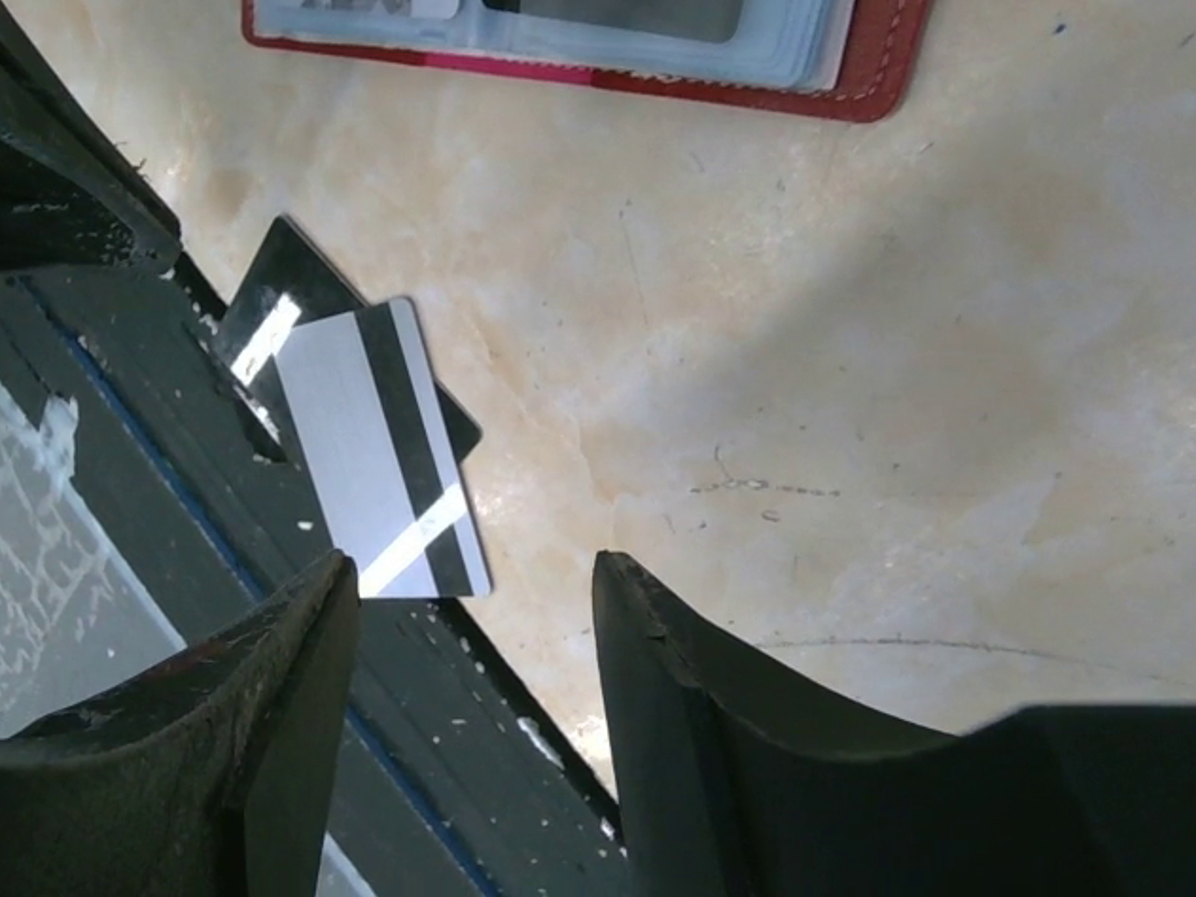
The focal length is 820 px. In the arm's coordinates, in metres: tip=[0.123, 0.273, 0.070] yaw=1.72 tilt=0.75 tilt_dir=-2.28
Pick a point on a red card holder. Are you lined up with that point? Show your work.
Red card holder: at (875, 31)
Going straight down, the gripper lands at: (612, 469)
Offset right in the image ≈ 0.048 m
Offset up in the image ≈ 0.092 m
Image right, in the arm's axes = (cos(yaw), sin(yaw)) = (cos(1.72), sin(1.72)) = (-0.149, 0.989)
Image up, in the arm's axes = (-sin(yaw), cos(yaw)) = (-0.989, -0.149)
Move = offset right * image right + offset up * image up = 0.048 * (-0.149, 0.989) + 0.092 * (-0.989, -0.149) = (-0.098, 0.034) m
New position = tip + move = (0.123, 0.273) + (-0.098, 0.034) = (0.025, 0.307) m
Distance to move = sqrt((-0.098)^2 + 0.034^2) = 0.104 m
Lined up (within 0.02 m)? 0.104 >= 0.02, so no
